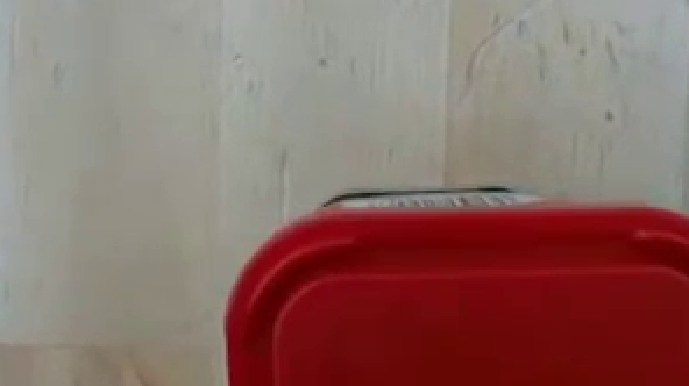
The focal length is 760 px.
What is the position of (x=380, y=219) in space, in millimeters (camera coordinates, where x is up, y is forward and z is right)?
(-3, 69, 3)

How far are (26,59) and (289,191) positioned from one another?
0.054m

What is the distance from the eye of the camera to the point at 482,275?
0.217 feet

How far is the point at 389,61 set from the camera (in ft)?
0.469

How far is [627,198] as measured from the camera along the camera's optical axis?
0.467ft

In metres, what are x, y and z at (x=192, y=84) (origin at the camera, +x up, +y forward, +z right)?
(0.020, 0.144, -0.028)

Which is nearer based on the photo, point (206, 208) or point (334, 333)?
point (334, 333)

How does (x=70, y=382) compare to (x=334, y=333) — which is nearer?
(x=334, y=333)

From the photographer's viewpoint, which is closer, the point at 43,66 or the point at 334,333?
the point at 334,333

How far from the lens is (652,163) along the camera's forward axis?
142mm

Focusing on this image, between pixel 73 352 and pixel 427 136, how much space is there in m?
0.080

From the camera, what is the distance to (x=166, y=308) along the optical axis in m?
0.146

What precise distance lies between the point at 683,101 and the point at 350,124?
64 mm

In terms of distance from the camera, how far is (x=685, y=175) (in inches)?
5.60

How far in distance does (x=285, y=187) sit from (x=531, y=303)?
0.084 meters

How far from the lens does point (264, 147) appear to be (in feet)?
0.473

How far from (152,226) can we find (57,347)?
0.030 metres

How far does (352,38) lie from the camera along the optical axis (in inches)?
5.63

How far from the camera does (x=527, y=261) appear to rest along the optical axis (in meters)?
0.067

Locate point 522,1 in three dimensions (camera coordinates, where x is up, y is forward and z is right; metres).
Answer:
(0.035, 0.142, 0.033)
